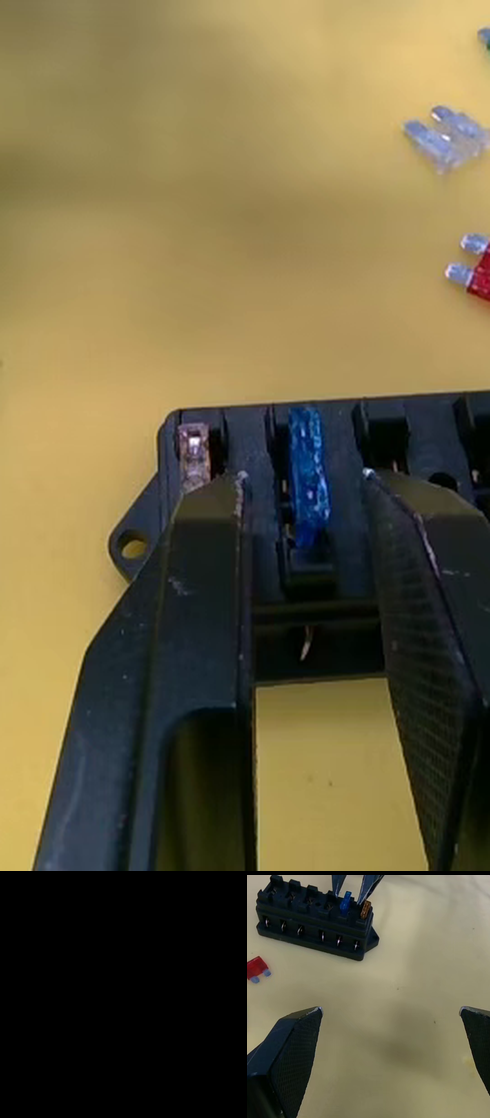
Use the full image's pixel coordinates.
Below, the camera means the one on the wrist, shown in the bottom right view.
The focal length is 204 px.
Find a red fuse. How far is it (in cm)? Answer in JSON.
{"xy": [253, 969], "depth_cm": 15.9}
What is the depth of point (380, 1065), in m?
0.132
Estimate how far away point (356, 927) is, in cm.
16.8
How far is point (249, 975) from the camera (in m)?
0.158
